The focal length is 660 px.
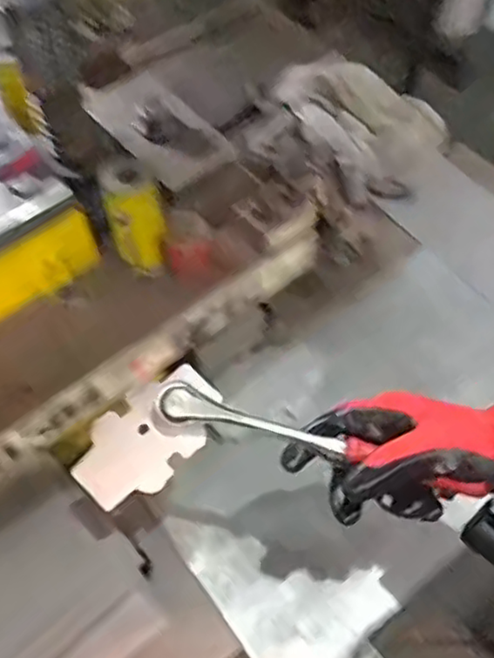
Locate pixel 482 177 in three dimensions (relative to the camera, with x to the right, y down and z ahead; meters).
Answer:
(0.290, -0.186, 0.814)

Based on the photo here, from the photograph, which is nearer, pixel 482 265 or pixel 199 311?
pixel 199 311

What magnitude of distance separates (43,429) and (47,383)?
37 mm

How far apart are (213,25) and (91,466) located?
2.963 ft

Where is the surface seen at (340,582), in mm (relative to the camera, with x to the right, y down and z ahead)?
(80, 217, 562)

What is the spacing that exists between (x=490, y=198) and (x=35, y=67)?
54.3 centimetres

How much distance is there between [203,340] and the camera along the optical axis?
601 millimetres

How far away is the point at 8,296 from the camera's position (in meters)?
0.53

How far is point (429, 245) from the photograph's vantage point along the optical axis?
75.8 cm

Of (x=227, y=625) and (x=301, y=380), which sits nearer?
(x=227, y=625)

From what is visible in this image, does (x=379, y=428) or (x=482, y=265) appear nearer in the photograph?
(x=379, y=428)

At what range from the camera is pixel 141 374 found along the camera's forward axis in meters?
0.57

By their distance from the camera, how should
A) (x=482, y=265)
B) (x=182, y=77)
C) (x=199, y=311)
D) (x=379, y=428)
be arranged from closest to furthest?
1. (x=379, y=428)
2. (x=199, y=311)
3. (x=482, y=265)
4. (x=182, y=77)

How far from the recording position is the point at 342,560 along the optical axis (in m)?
0.57

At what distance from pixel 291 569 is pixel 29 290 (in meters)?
0.33

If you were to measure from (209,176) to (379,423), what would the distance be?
0.968 feet

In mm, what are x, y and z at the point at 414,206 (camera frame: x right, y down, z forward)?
(200, -146, 790)

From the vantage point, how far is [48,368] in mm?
531

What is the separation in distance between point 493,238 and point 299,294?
0.24m

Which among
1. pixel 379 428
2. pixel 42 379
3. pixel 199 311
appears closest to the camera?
pixel 379 428

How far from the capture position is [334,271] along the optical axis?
29.16 inches

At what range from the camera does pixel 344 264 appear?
745 millimetres

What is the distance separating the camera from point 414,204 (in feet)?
2.60
